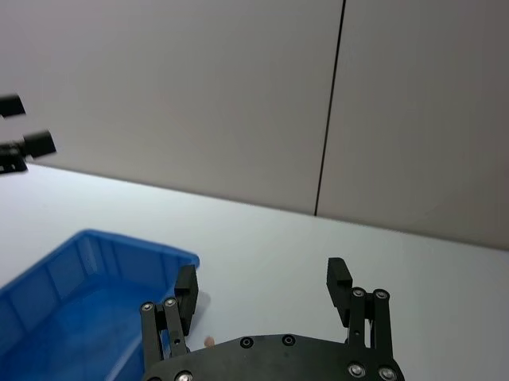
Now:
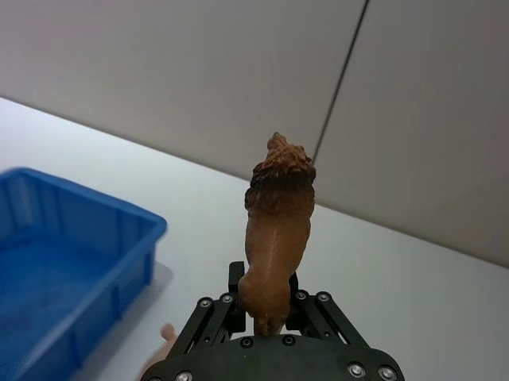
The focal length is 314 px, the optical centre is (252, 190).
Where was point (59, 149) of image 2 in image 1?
[107, 206]
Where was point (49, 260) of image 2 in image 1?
[114, 300]
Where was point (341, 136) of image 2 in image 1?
[339, 157]
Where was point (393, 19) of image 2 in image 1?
[362, 55]
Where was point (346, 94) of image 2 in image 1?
[336, 122]
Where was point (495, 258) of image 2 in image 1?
[507, 245]
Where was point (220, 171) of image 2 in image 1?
[242, 203]
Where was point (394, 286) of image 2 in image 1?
[405, 284]
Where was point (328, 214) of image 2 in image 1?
[339, 226]
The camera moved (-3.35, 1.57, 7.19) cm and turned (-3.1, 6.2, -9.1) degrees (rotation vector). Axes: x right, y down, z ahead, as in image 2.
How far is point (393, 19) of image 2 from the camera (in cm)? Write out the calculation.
Match in image 1: (362, 55)
Lens distortion: small
Corrected for the turn = (362, 55) rotated by (3.1, -6.2, 9.1) degrees = (348, 56)
Disparity in x = 348 - 393 = -45 px
Pixels from centre = 348 - 252 = 96 px
Depth = (focal length * move right - pixels from centre * move ahead) / disparity = (314 * (-3.35) - 96 * 7.19) / (-45) = (-1051.9 - 690.24) / (-45) = -1742.14 / (-45) = 38.7 cm
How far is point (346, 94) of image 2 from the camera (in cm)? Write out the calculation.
Match in image 1: (336, 122)
Lens distortion: small
Corrected for the turn = (336, 122) rotated by (3.1, -6.2, 9.1) degrees = (312, 117)
Disparity in x = 312 - 346 = -34 px
Pixels from centre = 312 - 252 = 60 px
Depth = (focal length * move right - pixels from centre * move ahead) / disparity = (314 * (-3.35) - 60 * 7.19) / (-34) = (-1051.9 - 431.4) / (-34) = -1483.3 / (-34) = 43.6 cm
